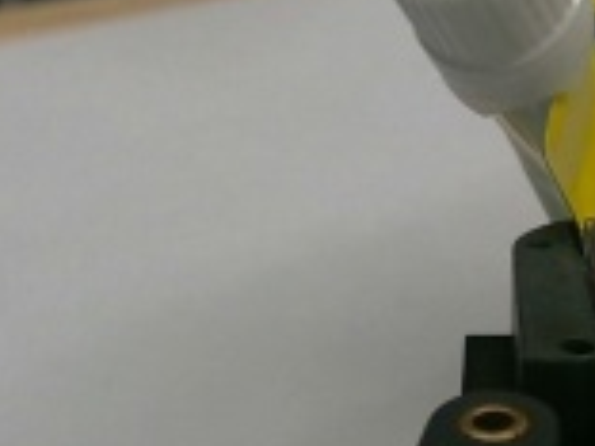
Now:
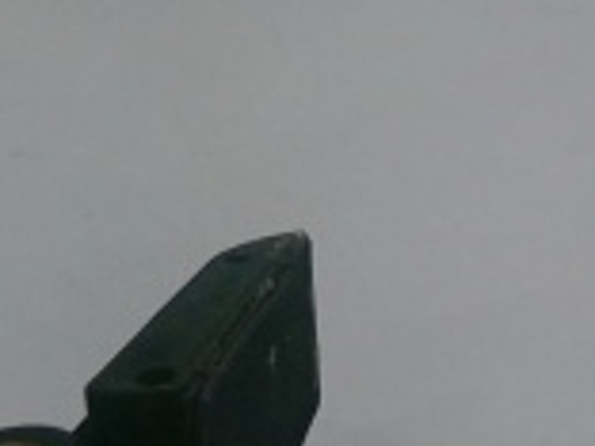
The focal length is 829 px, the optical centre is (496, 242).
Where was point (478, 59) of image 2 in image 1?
[307, 203]
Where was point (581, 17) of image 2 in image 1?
[410, 148]
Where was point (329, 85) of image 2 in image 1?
[156, 244]
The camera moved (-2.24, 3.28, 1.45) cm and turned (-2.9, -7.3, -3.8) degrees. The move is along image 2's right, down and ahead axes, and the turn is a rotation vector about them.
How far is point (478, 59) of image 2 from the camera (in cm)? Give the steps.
Same point in image 1: (307, 203)
Lens distortion: small
With the camera's turn undone = (307, 203) rotated by (2.9, 7.3, 3.8) degrees = (419, 153)
Disparity in y = 153 − 59 = 94 px
Pixels from centre = 153 − 242 = -89 px
Depth = (focal length × move down − pixels from centre × move ahead) ÷ disparity = (829 × 3.28 − (-89) × 1.45) ÷ 94 = (2719.12 − (-129.05)) ÷ 94 = 2848.17 ÷ 94 = 30.3 cm
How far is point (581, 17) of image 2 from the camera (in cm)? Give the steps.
Same point in image 1: (410, 148)
Lens distortion: small
With the camera's turn undone = (410, 148) rotated by (2.9, 7.3, 3.8) degrees = (523, 104)
Disparity in y = 104 − 17 = 87 px
Pixels from centre = 104 − 242 = -138 px
Depth = (focal length × move down − pixels from centre × move ahead) ÷ disparity = (829 × 3.28 − (-138) × 1.45) ÷ 87 = (2719.12 − (-200.1)) ÷ 87 = 2919.22 ÷ 87 = 33.6 cm
